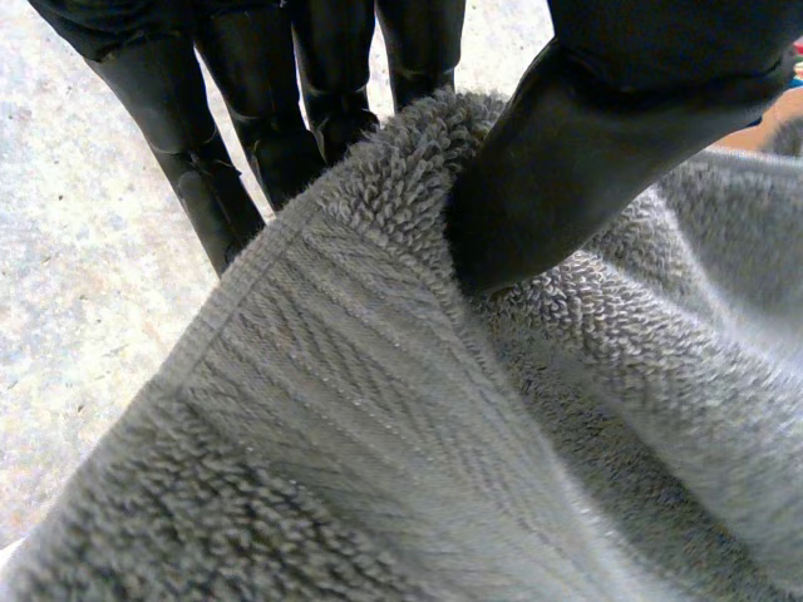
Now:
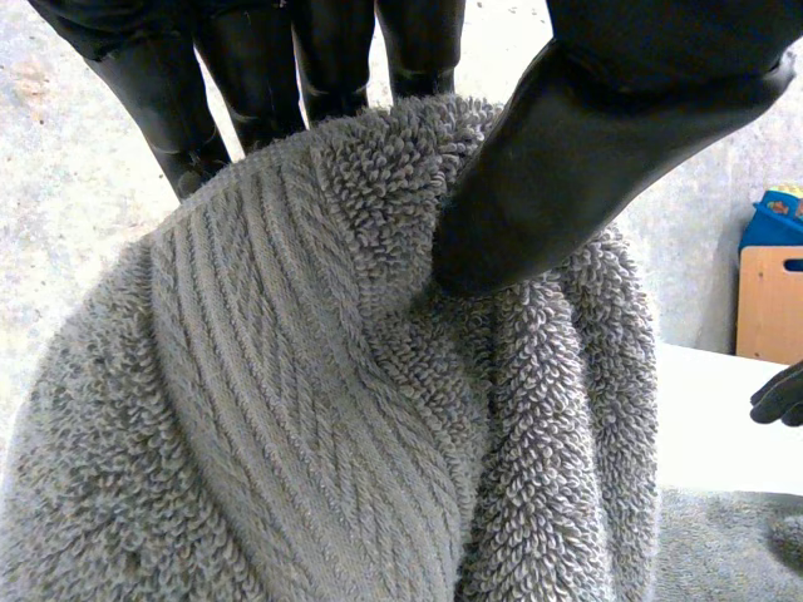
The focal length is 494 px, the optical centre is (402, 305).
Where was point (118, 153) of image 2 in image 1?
[2, 184]
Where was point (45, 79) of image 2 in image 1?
out of view
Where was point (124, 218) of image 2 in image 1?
[35, 254]
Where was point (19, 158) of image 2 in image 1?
out of view
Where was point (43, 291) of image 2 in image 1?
out of view
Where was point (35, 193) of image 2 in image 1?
out of view
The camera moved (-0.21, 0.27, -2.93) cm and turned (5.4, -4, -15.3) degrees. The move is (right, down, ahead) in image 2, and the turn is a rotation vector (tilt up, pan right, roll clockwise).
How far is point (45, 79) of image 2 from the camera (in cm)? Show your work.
Same point in image 1: out of view, so can't triangulate
Depth by eye ≈ 52.0 cm
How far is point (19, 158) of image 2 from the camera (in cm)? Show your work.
Same point in image 1: out of view, so can't triangulate
Depth by eye ≈ 51.6 cm
